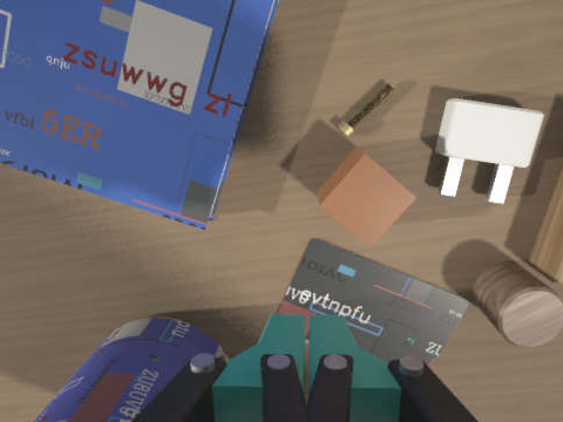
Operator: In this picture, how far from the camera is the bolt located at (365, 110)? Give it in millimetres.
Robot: 165 millimetres
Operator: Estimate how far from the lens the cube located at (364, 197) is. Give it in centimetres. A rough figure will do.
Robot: 15 centimetres
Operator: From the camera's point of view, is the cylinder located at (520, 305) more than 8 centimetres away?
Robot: yes
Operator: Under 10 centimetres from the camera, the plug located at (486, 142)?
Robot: no
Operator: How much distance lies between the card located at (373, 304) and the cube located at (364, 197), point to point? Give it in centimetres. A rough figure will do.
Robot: 7 centimetres
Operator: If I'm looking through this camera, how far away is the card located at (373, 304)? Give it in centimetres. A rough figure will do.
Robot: 19 centimetres
